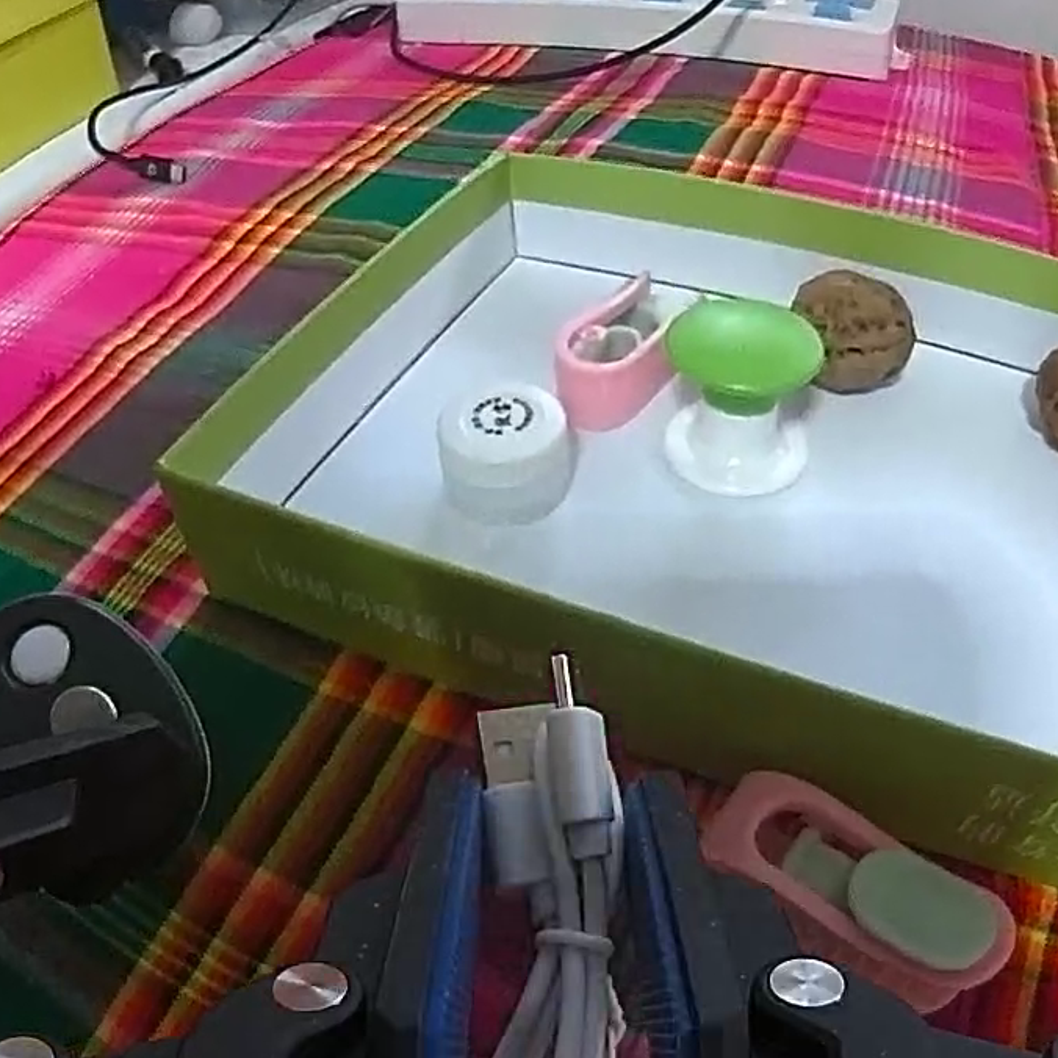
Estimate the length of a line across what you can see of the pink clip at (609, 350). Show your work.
Actual size ≈ 2.6 cm
Endpoints: (584, 314), (647, 405)
Size in pixels = √((647 − 584)² + (405 − 314)²) = 111 px
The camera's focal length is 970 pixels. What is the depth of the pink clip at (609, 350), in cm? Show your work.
Distance from the camera = focal length × actual size / size in pixels = 970 × 2.6 / 111 = 22.7 cm
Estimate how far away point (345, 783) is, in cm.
16.5
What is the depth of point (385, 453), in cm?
22.0
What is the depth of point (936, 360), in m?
0.230
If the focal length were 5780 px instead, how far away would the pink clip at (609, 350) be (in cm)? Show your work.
Distance from the camera = focal length × actual size / size in pixels = 5780 × 2.6 / 111 = 135.4 cm
